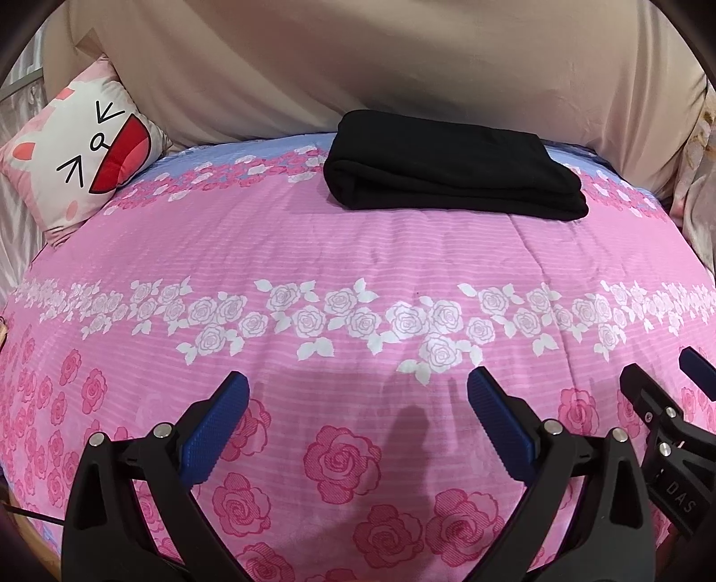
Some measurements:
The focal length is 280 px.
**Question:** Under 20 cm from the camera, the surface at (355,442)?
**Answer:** yes

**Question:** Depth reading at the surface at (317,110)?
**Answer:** 40.1 cm

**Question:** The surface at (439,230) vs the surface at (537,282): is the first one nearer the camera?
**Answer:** no

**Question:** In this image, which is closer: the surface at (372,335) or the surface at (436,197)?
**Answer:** the surface at (372,335)

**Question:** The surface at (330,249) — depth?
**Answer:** 21.6 cm

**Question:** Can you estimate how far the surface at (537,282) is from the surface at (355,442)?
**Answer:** 17.4 cm

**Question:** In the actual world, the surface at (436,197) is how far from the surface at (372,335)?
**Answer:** 15.6 cm

